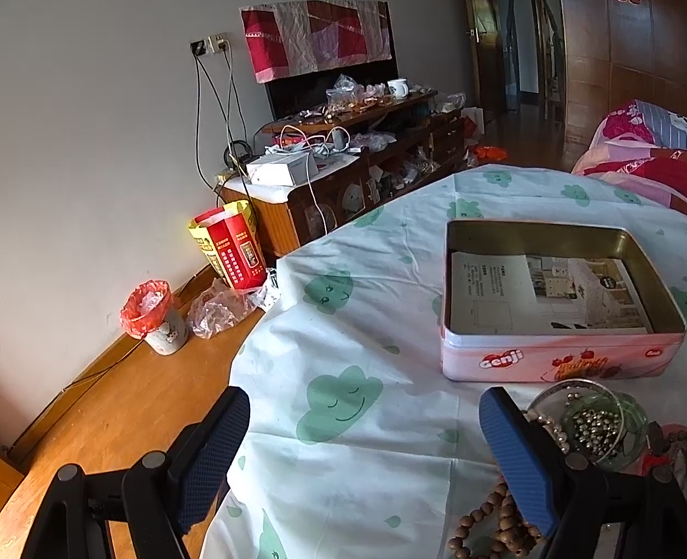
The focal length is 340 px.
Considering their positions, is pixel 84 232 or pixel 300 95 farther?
pixel 300 95

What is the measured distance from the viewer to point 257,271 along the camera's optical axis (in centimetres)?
135.2

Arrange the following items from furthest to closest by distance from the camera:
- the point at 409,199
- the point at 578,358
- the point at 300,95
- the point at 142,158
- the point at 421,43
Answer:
1. the point at 421,43
2. the point at 300,95
3. the point at 142,158
4. the point at 409,199
5. the point at 578,358

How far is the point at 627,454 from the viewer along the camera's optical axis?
0.433 ft

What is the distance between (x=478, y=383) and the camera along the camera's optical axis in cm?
21.9

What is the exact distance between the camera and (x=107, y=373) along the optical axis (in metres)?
1.17

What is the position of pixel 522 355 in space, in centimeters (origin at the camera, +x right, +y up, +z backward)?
(11.7, -4.9, -19.4)

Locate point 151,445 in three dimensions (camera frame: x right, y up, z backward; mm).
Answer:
(-638, -527, -874)

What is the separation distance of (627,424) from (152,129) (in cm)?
150.7

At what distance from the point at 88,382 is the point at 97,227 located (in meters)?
0.67

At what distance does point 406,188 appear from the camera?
5.400 feet

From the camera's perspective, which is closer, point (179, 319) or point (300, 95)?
point (179, 319)

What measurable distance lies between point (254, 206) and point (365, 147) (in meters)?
0.52

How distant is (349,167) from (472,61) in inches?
93.06

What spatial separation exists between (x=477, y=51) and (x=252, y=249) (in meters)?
2.79

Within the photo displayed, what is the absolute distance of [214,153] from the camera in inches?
51.80

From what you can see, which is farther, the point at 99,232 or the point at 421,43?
the point at 421,43

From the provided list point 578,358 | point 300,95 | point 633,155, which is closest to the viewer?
point 578,358

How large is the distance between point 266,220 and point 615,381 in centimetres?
127.2

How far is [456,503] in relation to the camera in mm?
148

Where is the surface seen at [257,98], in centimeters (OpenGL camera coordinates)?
(-40.3, 82.8, -135.0)

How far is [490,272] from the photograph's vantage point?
30.7cm

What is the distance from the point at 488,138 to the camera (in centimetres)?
262.5
